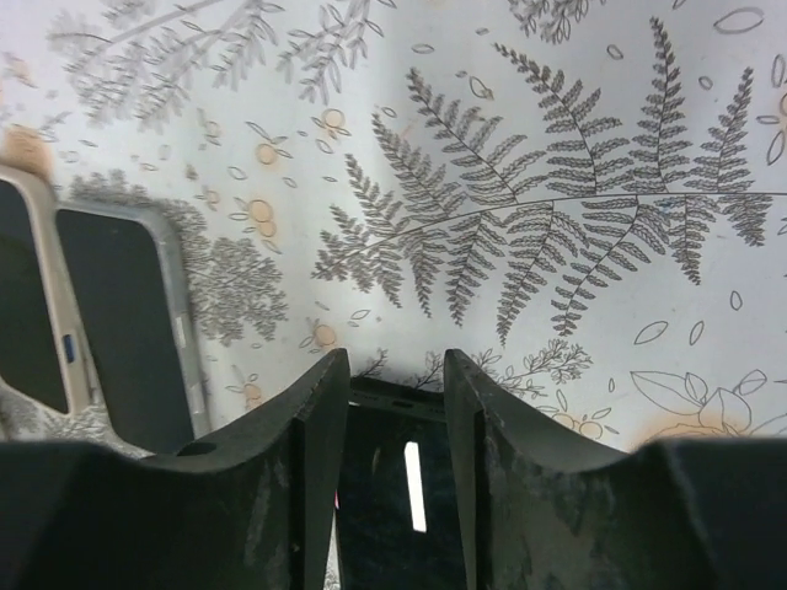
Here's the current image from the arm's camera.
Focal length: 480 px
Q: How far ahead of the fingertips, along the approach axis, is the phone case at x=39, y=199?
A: 11.1 centimetres ahead.
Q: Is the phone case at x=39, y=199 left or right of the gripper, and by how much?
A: 17.7 centimetres to the left.
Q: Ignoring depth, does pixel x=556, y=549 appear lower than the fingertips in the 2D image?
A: Yes.
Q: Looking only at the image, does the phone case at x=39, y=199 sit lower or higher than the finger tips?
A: In the image, the phone case at x=39, y=199 appears higher than the finger tips.
